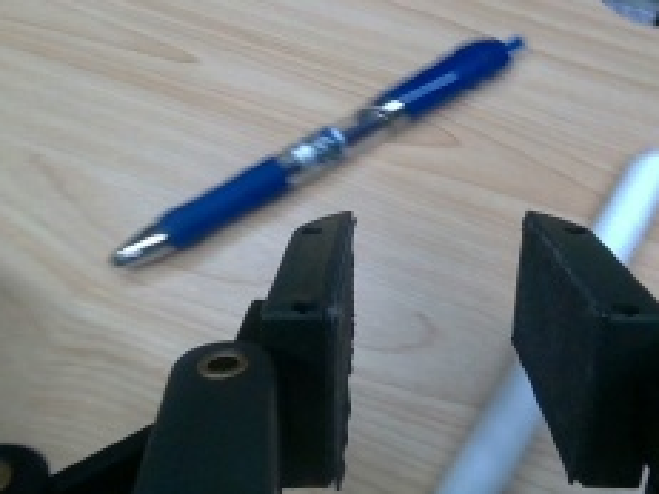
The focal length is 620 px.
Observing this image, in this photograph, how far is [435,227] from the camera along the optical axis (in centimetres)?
18.0

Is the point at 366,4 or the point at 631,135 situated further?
the point at 366,4

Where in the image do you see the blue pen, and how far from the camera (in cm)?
(323, 152), 18.6 cm

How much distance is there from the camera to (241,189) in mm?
181

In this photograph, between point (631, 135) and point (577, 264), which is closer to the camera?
point (577, 264)

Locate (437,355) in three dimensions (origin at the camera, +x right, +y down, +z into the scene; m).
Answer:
(0.029, 0.028, 0.161)

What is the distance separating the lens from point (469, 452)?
139 mm

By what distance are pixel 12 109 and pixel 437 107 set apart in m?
0.14

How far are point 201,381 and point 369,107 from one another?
0.14 metres

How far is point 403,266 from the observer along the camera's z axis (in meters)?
0.17

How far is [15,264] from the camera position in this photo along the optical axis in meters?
0.19

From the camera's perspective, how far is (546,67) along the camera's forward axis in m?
0.21

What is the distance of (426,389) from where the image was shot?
157mm

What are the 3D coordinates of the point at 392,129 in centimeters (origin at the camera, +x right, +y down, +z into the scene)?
(2.0, -3.7, 19.5)

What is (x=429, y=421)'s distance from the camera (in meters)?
0.15

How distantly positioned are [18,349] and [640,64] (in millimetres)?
213

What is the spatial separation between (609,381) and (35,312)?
0.16 meters

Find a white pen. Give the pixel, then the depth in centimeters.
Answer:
(497, 438), 13.9 centimeters
